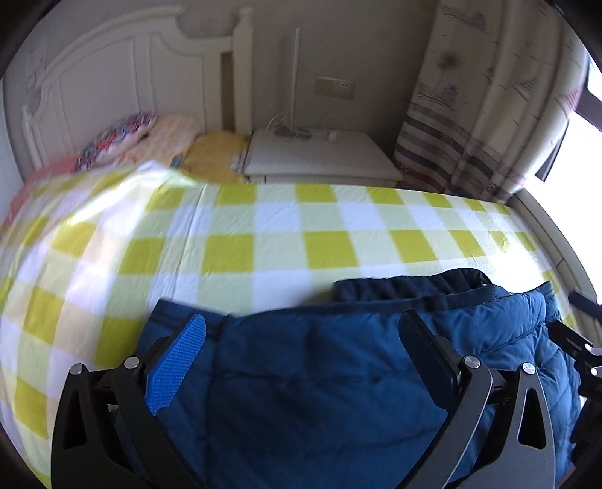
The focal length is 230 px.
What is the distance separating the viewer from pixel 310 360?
0.159m

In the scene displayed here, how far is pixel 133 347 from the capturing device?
158mm

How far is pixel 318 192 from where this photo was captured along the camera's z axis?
0.335 meters

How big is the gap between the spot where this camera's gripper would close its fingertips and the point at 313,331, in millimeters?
53

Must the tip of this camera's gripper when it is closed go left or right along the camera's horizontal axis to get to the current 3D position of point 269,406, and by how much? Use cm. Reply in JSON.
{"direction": "left", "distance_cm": 2.4}

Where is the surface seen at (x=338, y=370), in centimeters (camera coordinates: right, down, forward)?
(2.6, 8.8, 15.4)

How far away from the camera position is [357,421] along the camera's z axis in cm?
12.8

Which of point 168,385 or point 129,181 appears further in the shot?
point 129,181

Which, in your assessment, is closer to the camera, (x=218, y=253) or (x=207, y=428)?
(x=207, y=428)

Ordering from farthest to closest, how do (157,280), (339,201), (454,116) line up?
(454,116)
(339,201)
(157,280)

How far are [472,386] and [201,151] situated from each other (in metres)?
0.859

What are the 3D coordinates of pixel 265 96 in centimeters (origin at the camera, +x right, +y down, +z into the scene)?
(-15.3, -62.3, 77.7)

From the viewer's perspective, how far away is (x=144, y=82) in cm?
58.1

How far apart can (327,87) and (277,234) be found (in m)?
0.838

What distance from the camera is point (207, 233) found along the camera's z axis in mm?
261

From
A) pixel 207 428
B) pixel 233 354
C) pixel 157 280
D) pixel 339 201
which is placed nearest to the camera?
pixel 207 428

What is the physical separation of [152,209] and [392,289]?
0.324 m

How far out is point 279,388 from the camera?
0.142 m

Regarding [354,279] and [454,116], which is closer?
[354,279]

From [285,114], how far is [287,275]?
85.0 cm

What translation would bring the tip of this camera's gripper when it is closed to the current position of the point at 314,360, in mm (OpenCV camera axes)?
(8, 47, 28)

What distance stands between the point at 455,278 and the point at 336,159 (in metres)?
0.599

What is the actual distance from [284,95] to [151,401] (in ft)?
3.278

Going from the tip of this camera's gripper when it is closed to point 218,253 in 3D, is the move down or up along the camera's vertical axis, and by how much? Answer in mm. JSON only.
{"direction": "up", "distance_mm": 32}

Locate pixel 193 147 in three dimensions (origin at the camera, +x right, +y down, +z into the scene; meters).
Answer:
(-0.398, -0.374, 0.714)

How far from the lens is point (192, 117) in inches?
29.82

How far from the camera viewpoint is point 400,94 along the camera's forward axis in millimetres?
804
